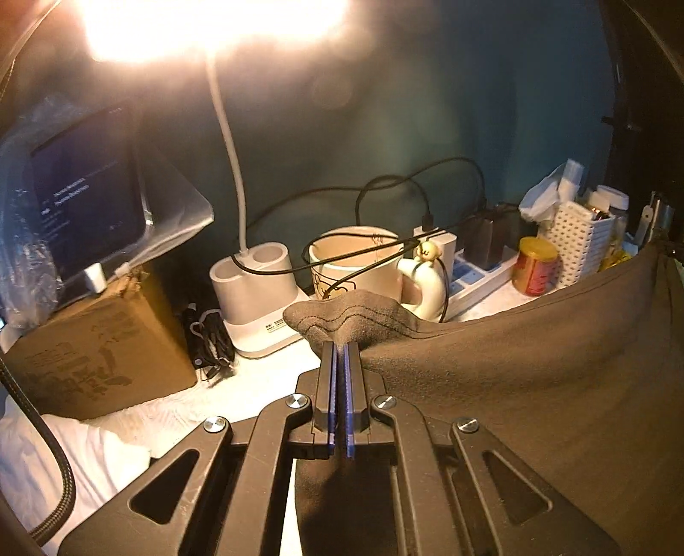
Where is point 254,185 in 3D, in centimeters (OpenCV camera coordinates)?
(-8.8, -9.8, 24.4)

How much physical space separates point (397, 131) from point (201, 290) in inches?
10.73

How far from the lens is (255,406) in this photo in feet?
0.661

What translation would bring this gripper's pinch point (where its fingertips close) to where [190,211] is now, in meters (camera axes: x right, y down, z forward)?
(-0.114, -0.088, 0.039)

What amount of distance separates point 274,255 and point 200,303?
0.348 feet

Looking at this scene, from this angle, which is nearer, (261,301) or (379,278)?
(379,278)

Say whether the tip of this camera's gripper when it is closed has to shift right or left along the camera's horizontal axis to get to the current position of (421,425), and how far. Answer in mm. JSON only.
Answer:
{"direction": "right", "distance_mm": 24}

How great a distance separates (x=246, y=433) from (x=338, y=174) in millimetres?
252

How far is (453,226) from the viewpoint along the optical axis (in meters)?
0.268

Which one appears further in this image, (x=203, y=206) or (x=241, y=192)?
(x=241, y=192)

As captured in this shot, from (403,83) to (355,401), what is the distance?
253 mm

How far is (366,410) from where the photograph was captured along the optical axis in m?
0.075

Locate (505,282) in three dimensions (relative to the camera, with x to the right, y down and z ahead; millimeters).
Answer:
(229, 0, 314)

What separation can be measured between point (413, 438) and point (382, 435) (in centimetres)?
1.1

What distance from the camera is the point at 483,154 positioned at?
24.0 centimetres

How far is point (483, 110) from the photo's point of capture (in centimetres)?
20.6

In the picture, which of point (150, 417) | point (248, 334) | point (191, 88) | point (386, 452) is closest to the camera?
point (386, 452)

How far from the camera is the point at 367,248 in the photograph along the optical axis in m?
0.257

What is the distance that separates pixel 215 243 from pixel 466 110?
303 millimetres

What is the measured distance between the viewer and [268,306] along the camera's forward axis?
0.916ft

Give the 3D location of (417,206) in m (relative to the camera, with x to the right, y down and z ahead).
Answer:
(0.084, -0.083, 0.272)

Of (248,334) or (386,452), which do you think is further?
(248,334)

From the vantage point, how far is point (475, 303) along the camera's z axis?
291 mm

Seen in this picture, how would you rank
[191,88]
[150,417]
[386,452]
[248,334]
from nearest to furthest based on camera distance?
[386,452], [191,88], [150,417], [248,334]

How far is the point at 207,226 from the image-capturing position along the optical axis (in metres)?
0.248

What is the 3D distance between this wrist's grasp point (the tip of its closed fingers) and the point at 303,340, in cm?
14.5

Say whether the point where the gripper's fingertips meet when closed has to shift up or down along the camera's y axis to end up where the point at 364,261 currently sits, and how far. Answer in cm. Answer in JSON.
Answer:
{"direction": "up", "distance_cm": 5.4}
